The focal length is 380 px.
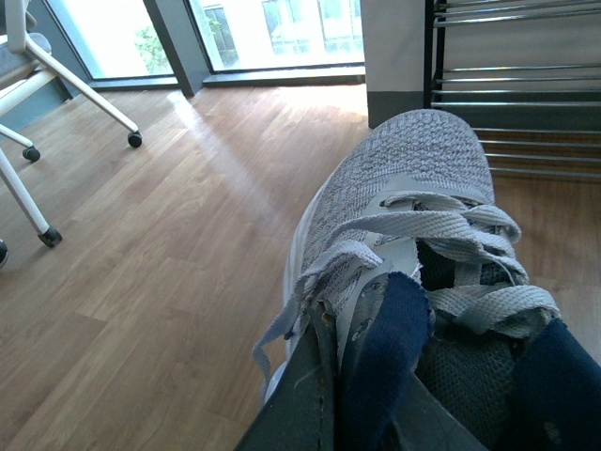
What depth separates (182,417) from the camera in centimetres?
63.8

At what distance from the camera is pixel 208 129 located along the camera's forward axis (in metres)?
1.52

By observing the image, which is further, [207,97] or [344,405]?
[207,97]

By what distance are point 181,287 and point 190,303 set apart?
0.198 feet

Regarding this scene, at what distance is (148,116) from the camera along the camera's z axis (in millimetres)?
1738

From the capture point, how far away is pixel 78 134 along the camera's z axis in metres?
1.75

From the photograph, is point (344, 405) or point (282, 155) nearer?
point (344, 405)

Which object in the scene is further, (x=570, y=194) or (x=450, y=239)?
(x=570, y=194)

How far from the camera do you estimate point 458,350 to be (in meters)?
0.10

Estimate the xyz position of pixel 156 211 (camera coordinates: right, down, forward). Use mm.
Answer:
(-432, -57, 1127)

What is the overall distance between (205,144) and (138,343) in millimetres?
859

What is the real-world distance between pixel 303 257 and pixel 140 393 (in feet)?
2.26

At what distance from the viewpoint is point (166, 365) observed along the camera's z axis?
72.0cm

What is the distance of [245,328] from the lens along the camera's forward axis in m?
0.74

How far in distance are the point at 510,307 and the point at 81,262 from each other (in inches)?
44.52

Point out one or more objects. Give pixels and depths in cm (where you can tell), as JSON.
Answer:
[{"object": "shoe rack", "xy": [512, 85]}, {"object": "grey knit sneaker", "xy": [404, 216], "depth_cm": 10.0}]

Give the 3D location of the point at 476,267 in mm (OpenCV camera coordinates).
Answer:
(49, 10, 103)

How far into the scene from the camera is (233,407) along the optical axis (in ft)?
2.07
